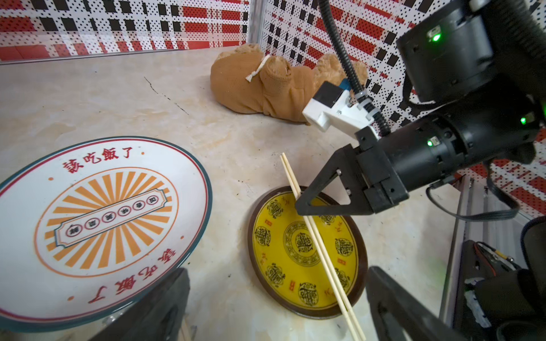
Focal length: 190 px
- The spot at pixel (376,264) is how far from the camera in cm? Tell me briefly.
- It's 25.4cm away.
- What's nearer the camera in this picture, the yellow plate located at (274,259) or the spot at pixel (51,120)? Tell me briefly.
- Closer: the yellow plate located at (274,259)
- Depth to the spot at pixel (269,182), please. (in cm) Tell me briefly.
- It's 29.9cm away.
